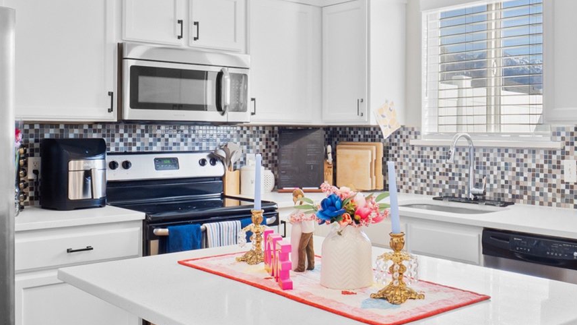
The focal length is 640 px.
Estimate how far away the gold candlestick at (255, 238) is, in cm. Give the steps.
Endpoints: (262, 212), (247, 263)
Real span ~ 16.6 cm
Span in the image = sqrt((262 - 247)**2 + (263 - 212)**2) = 53 px
Depth = focal length * real span / span in the image = 640 * 16.6 / 53 = 200.5 cm
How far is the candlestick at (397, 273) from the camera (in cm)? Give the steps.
Endpoints: (397, 231), (397, 305)
Real span ~ 17.1 cm
Span in the image = 305 - 231 = 74 px
Depth = focal length * real span / span in the image = 640 * 17.1 / 74 = 147.9 cm
